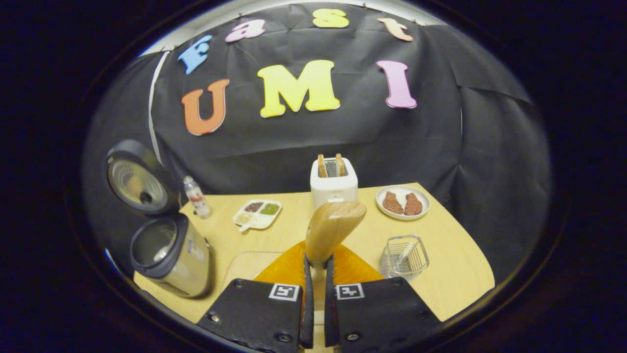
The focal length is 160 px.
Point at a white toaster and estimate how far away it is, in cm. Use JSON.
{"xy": [334, 189], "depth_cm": 37.9}
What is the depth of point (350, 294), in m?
0.056
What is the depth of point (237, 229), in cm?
46.1
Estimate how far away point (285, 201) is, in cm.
60.9
